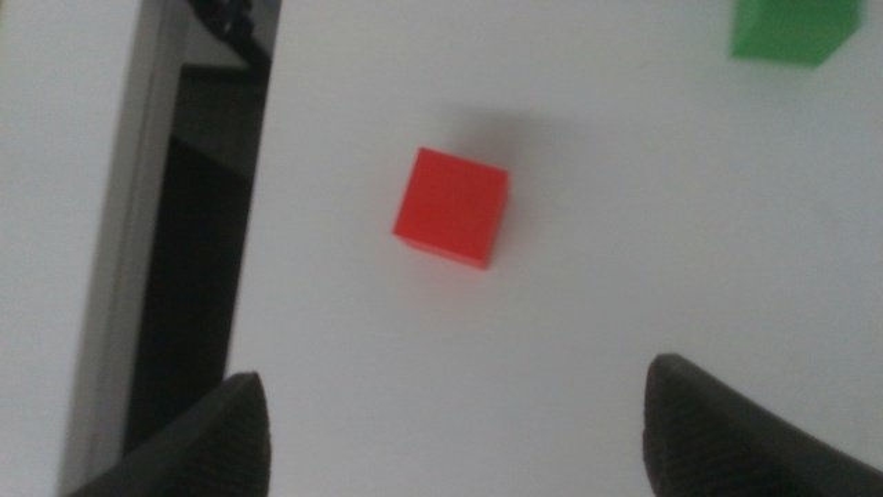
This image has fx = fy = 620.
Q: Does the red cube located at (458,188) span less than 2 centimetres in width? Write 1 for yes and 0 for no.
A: 0
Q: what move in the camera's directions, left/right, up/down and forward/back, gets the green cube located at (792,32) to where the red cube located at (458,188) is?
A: 17.8 centimetres to the left / 8.4 centimetres down / 1.1 centimetres back
